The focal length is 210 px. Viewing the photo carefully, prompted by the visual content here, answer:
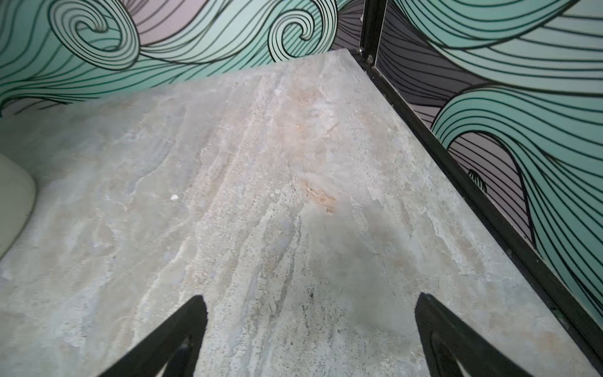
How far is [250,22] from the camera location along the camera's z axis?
38.7 cm

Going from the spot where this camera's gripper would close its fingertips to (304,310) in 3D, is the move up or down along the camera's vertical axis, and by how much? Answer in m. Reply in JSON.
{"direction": "down", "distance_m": 0.049}

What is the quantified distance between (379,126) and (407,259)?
0.175 m

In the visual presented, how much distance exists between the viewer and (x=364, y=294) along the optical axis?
7.26 inches

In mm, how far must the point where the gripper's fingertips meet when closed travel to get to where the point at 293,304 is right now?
101

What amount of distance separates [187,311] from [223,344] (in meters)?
0.117

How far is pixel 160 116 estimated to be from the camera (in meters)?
0.337

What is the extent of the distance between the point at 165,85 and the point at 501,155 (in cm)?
53.1

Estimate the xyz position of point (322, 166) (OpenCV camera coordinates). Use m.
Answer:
(0.015, -0.022, 0.265)

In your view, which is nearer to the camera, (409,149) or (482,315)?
(482,315)

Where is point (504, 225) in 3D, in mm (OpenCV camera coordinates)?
(231, 45, 252)

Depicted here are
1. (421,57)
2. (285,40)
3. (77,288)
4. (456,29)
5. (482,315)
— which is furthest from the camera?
(285,40)

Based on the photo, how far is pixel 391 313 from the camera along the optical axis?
0.176 metres

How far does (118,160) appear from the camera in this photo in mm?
289

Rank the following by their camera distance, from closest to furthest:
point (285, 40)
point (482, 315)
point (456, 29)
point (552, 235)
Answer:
point (482, 315) → point (552, 235) → point (456, 29) → point (285, 40)

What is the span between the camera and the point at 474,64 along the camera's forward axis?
10.39 inches

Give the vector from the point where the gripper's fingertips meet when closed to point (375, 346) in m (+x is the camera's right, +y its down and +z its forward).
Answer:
(0.052, 0.067, 0.070)

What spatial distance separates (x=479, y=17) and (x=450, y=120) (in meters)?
0.118

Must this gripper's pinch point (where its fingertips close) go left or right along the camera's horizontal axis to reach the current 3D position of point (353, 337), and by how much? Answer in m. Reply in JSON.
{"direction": "right", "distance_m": 0.036}

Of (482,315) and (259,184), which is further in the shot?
(259,184)

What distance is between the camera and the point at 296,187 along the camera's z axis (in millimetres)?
250

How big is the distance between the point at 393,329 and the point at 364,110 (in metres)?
0.260

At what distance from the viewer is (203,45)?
15.40 inches

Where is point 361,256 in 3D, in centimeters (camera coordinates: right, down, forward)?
(4.9, 6.3, 20.3)

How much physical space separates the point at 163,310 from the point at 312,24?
479 millimetres

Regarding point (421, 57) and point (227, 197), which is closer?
point (227, 197)

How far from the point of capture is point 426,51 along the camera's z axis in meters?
0.330
